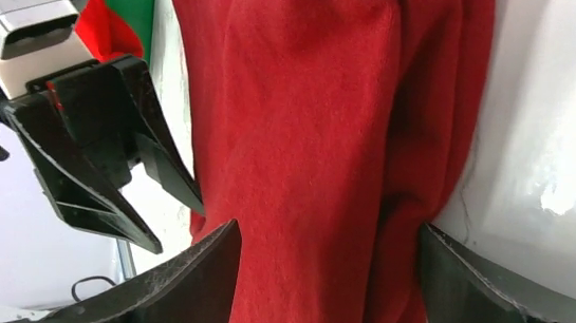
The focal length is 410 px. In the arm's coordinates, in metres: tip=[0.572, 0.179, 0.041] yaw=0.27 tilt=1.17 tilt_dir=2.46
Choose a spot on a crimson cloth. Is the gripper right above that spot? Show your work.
Crimson cloth: at (338, 44)
Going straight down, the gripper lands at: (327, 232)
Error right in the image: about 0.023 m
Error up in the image: about 0.059 m
Image right, in the arm's axes = (cos(yaw), sin(yaw)) = (cos(0.27), sin(0.27)) = (0.964, 0.267)
Image up, in the arm's axes = (-sin(yaw), cos(yaw)) = (-0.267, 0.964)
Move = error right * image right + error up * image up = 0.023 * (0.964, 0.267) + 0.059 * (-0.267, 0.964) = (0.006, 0.063) m
Target = tip + move = (0.572, 0.179) + (0.006, 0.063) = (0.578, 0.242) m
Length of the move = sqrt(0.006^2 + 0.063^2) = 0.063 m
Lined up (within 0.02 m)? 0.063 >= 0.02, so no
